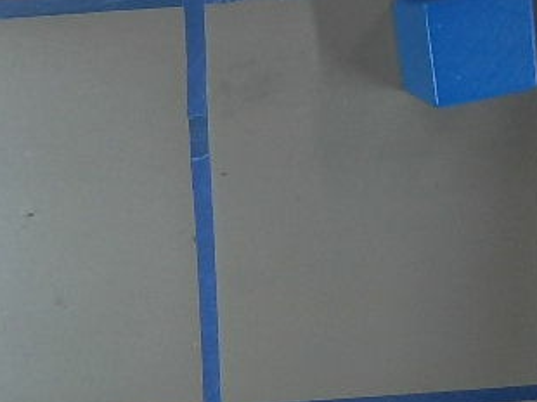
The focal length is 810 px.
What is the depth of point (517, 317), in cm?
45.7
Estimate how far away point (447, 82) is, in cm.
36.8
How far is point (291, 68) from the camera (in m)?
0.415
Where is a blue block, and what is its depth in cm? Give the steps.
Pixel: (466, 44)
Edges: (398, 51), (534, 34)
Size in the image = √((534 - 398)² + (51 - 34)²) = 137 px
True size ≈ 6.3 cm
Distance from the camera = focal length × true size / size in the image = 810 × 6.3 / 137 = 37.2 cm
